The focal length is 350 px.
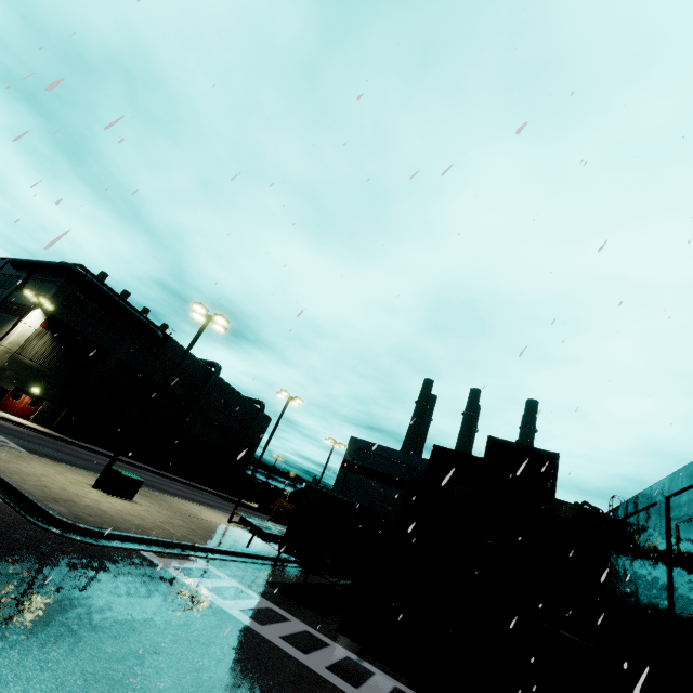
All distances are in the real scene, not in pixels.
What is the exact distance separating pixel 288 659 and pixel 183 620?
254 cm

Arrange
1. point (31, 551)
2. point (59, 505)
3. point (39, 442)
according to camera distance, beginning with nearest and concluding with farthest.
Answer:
point (31, 551) → point (59, 505) → point (39, 442)

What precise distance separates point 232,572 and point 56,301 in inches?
1333

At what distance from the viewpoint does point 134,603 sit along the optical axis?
7.33 meters

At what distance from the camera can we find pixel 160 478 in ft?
128

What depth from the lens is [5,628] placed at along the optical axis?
194 inches

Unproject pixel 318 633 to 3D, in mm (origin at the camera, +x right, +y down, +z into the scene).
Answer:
(-839, 8731, 10523)

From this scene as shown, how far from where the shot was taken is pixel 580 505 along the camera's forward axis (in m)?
27.4

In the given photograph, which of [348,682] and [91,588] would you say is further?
[348,682]

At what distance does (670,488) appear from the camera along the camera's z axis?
17.2 m

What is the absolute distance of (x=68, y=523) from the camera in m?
9.59

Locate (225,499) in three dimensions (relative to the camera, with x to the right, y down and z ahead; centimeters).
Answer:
(-1757, 2230, 5044)

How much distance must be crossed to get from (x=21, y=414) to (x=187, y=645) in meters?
38.2

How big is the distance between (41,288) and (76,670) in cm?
4262

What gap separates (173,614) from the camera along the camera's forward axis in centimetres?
762

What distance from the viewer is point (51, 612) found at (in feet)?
18.9

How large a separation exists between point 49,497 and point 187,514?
9.98 metres

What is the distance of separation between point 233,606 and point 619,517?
85.3 feet

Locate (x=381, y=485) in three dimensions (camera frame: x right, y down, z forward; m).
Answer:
(3.36, 13.28, 33.06)

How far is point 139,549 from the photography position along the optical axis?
10805 mm

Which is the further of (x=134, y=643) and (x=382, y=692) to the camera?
(x=382, y=692)

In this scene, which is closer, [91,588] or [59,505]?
[91,588]

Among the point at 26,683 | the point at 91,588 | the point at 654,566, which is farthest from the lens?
the point at 654,566
